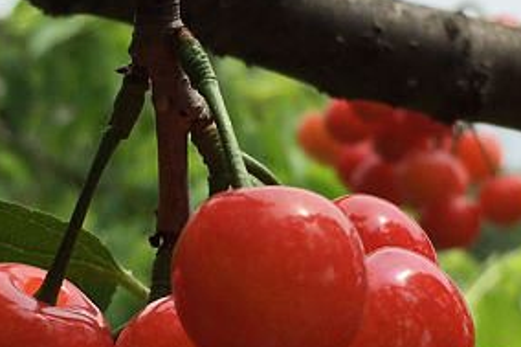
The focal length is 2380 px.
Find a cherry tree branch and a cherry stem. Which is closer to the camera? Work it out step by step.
Cherry tree branch: at (376, 37), depth ≈ 34.3 cm
Cherry stem: at (94, 175), depth ≈ 23.0 cm
Compare the depths: 23.0 < 34.3
Closer: cherry stem
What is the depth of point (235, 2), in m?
0.326
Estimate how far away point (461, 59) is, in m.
0.358
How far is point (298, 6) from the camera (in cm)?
33.2
